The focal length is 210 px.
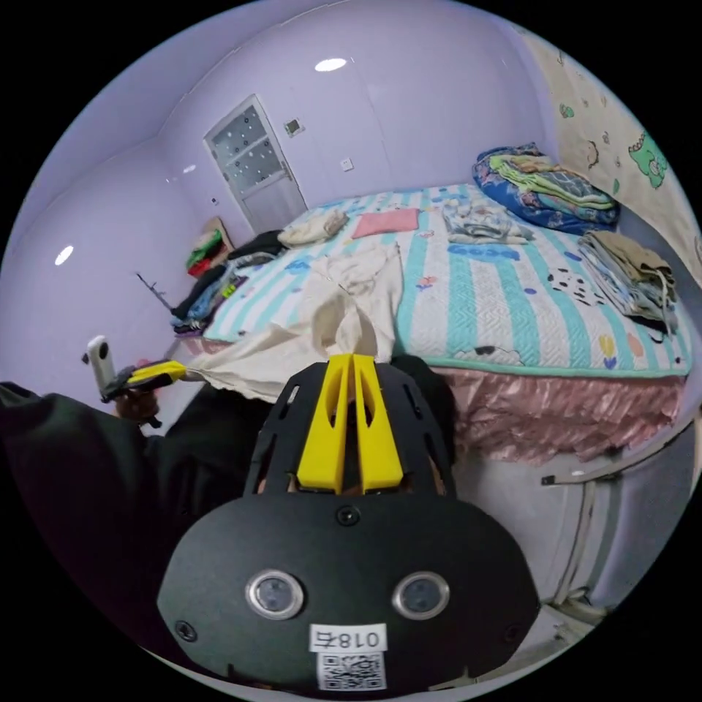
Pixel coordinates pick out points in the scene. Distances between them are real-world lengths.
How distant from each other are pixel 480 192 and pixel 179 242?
3463 mm

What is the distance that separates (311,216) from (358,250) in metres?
1.077

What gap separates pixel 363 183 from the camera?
144.9 centimetres

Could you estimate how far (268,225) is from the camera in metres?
2.126

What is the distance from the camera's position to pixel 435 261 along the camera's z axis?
58.5 centimetres

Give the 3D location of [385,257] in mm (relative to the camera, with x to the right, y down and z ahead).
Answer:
(128, -359, 688)

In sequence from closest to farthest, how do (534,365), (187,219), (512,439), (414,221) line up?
(534,365)
(512,439)
(414,221)
(187,219)

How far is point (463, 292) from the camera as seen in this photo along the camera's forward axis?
450 mm

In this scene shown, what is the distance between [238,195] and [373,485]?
299.0 centimetres

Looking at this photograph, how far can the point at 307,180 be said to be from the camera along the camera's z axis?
5.091ft

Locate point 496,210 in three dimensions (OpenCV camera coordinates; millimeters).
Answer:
(627, -628, 618)

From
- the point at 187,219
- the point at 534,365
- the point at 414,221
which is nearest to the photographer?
the point at 534,365

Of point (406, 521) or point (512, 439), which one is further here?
point (512, 439)

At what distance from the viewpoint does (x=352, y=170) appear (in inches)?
54.11

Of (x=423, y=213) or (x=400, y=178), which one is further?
(x=400, y=178)

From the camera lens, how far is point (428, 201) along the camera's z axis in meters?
1.052

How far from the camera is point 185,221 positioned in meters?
2.008

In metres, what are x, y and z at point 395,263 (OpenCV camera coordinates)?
(0.153, -0.315, 0.641)

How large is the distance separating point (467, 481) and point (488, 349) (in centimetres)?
64.5

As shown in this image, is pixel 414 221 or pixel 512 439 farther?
pixel 414 221

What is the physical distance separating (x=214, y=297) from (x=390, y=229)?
0.865 metres

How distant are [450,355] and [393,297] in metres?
0.207

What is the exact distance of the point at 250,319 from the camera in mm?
686
